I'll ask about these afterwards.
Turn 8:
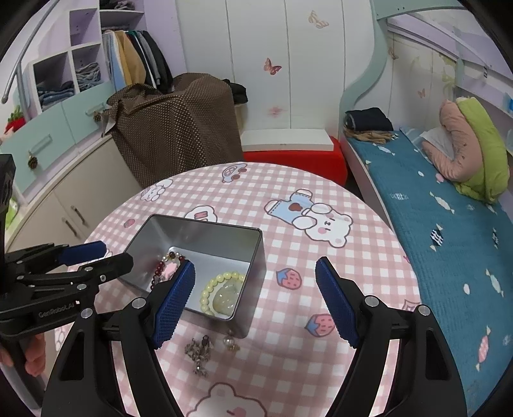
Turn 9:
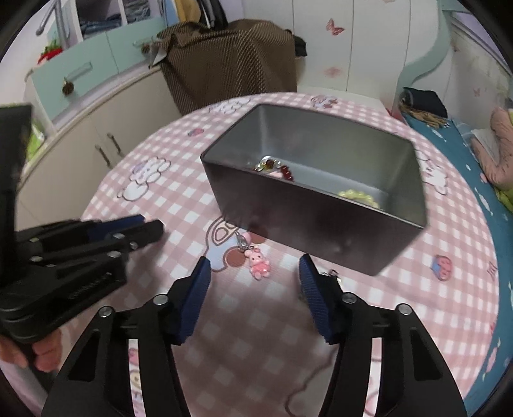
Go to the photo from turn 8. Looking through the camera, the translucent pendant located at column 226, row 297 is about 8.0 in away.
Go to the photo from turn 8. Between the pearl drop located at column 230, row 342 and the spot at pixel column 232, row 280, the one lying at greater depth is the spot at pixel column 232, row 280.
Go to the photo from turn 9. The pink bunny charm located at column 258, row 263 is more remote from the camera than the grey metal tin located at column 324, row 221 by 1.3 in.
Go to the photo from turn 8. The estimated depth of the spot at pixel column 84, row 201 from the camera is 24.9 in.
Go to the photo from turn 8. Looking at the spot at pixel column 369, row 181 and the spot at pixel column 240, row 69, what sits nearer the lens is the spot at pixel column 369, row 181.
